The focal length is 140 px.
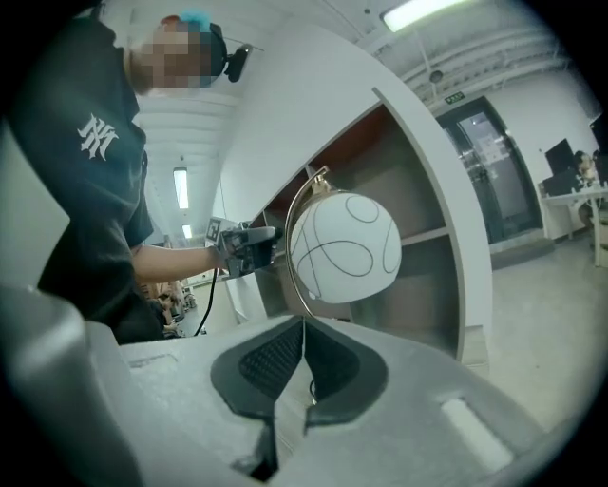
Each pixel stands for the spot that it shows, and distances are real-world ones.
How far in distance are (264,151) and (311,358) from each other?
1.04 meters

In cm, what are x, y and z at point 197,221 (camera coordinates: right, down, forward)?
(-282.2, -58.7, 322.1)

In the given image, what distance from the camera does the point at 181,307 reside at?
2780 millimetres

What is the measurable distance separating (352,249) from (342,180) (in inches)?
16.39

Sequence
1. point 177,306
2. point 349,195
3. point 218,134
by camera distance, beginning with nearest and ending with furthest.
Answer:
point 349,195 → point 218,134 → point 177,306

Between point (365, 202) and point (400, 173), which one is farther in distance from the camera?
point (400, 173)

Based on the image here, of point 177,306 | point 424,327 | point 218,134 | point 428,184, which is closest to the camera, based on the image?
point 428,184

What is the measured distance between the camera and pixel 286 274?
794 mm

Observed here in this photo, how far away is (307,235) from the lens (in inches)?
5.32

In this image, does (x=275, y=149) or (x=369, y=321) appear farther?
(x=275, y=149)

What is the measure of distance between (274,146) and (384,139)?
0.65 meters

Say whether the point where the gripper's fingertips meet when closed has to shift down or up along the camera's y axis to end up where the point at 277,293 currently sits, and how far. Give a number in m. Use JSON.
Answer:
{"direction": "down", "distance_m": 0.259}

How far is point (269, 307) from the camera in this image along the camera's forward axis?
811mm

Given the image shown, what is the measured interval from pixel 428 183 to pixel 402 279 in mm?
261

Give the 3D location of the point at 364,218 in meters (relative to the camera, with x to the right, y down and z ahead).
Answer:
(0.052, -0.022, 0.119)

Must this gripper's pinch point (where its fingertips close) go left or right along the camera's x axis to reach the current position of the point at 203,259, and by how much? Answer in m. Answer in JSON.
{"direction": "left", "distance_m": 0.246}

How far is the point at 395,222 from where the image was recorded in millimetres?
350

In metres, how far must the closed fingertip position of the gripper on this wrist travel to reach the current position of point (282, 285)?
0.77

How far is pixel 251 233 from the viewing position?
296 mm

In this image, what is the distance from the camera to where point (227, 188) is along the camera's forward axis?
1.49m

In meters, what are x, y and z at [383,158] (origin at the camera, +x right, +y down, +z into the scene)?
(0.220, -0.240, 0.341)

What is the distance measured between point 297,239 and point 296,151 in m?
0.63

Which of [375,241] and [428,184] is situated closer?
[375,241]

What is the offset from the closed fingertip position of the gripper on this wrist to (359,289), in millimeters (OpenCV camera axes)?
(54, -13, 11)

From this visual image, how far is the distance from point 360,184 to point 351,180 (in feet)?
0.12

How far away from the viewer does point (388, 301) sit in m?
0.39

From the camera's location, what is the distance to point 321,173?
0.606 ft
